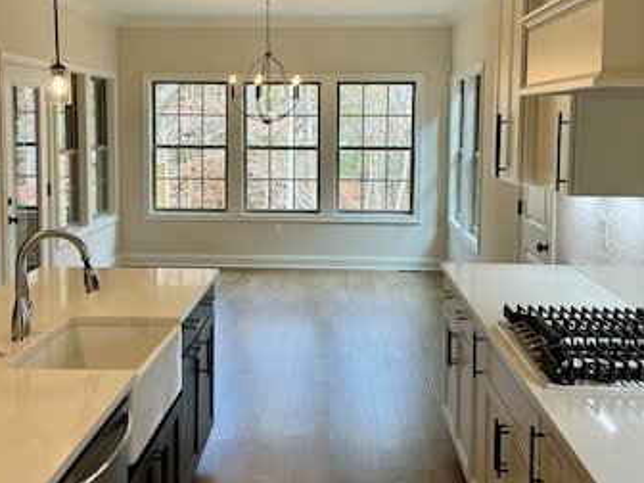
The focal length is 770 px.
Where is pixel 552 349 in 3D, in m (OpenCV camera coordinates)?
(0.68, 0.32, 2.35)

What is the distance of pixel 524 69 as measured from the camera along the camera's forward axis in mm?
3350

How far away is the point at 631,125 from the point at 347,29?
592cm

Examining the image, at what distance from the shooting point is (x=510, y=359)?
8.06ft

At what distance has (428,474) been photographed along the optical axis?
369cm

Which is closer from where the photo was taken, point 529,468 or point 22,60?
point 529,468

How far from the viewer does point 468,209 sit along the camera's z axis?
7320 mm

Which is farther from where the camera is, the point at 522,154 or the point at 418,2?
the point at 418,2

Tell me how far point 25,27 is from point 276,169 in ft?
11.3

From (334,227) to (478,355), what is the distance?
5.54m

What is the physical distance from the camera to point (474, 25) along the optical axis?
6.86m

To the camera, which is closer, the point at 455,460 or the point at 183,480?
the point at 183,480

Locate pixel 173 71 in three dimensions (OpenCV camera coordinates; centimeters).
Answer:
(-165, -188, 837)

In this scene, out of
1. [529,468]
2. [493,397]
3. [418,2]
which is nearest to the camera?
[529,468]

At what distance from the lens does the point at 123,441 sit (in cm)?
206

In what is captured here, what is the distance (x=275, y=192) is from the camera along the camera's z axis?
8623 mm

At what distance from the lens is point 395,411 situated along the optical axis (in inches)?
175

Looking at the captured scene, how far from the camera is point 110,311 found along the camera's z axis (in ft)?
9.56

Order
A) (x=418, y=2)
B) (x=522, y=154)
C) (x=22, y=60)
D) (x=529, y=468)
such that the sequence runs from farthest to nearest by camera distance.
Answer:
(x=418, y=2) > (x=22, y=60) > (x=522, y=154) > (x=529, y=468)

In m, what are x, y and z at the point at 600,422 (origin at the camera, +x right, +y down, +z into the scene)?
(0.68, 0.44, 1.95)

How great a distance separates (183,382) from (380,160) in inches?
230

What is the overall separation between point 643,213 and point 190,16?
6177 mm

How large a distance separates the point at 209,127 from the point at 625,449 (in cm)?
720
